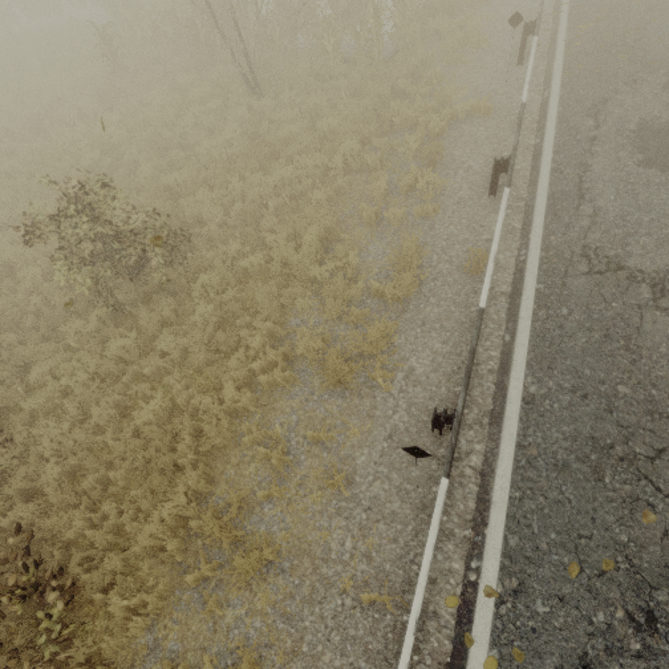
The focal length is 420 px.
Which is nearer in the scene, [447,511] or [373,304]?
[447,511]

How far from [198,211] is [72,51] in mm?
15394

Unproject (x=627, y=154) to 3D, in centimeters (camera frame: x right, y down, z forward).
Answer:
(524, -322, 816)

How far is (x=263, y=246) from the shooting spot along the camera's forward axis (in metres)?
8.77

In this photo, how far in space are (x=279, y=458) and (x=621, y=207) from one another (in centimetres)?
688

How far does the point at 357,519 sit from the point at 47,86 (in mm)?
19890

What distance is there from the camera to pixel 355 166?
32.0 ft

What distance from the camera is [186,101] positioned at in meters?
13.3

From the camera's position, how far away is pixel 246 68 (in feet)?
46.1

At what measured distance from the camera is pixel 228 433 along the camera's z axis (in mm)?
6254

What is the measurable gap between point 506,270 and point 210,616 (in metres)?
6.67

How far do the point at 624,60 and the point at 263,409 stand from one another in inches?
426

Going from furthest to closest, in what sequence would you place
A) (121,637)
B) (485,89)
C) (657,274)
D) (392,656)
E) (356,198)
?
(485,89)
(356,198)
(657,274)
(121,637)
(392,656)

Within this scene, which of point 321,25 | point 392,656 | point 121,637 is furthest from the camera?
point 321,25

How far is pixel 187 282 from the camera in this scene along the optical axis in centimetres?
881

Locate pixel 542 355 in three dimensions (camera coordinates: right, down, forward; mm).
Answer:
(2879, 301, 6122)

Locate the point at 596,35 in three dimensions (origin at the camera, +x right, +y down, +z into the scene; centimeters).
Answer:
(619, -709, 1083)

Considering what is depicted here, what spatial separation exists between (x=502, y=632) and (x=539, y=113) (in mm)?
9795

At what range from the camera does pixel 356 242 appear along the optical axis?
837 cm

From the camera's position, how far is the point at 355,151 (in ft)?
31.8

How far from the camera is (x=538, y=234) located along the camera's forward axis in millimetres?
7482

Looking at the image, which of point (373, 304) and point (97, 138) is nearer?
point (373, 304)

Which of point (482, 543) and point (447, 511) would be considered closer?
point (482, 543)
